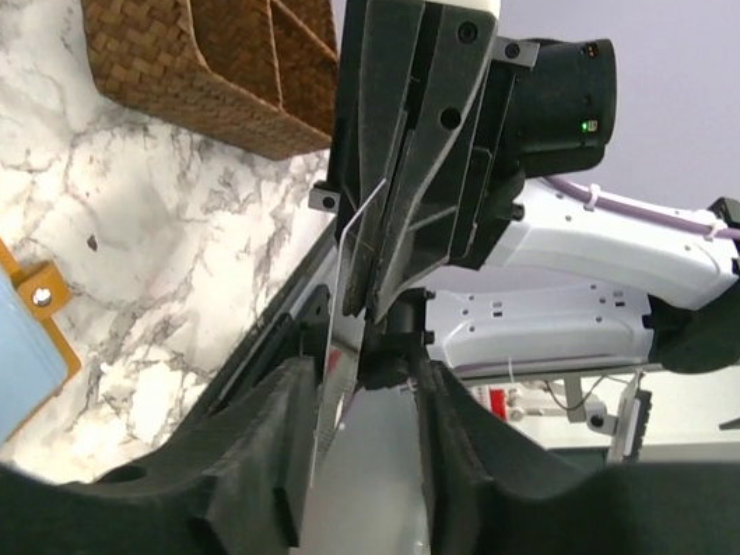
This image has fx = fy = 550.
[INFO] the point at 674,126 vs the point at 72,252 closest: the point at 72,252
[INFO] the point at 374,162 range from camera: 8 inches
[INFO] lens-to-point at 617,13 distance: 25 inches
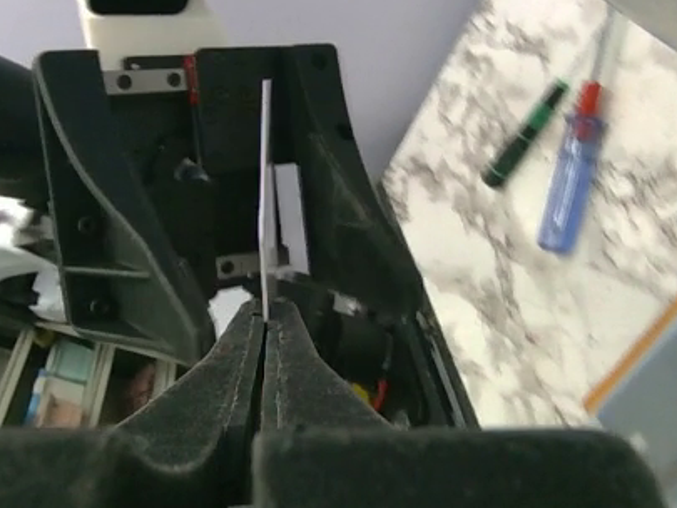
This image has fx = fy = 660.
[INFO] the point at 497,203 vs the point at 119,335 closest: the point at 119,335
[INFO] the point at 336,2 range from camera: 29 inches
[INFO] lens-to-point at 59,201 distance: 9 inches
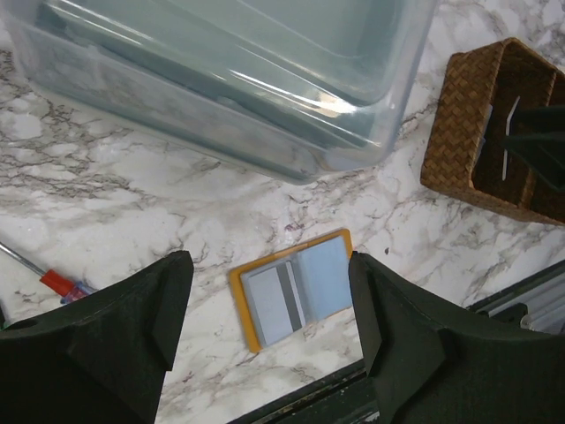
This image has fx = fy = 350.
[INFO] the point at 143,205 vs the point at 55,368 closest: the point at 55,368
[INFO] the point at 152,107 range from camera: 8 inches
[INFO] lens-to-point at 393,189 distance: 18 inches
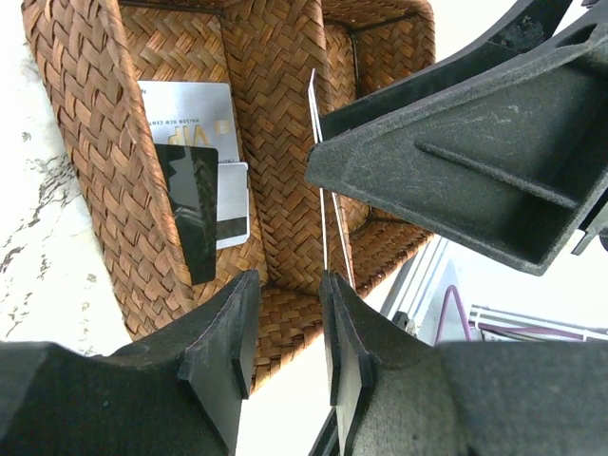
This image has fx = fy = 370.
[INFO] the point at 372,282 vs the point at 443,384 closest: the point at 443,384
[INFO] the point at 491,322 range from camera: 27 inches
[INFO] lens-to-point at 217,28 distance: 9 inches
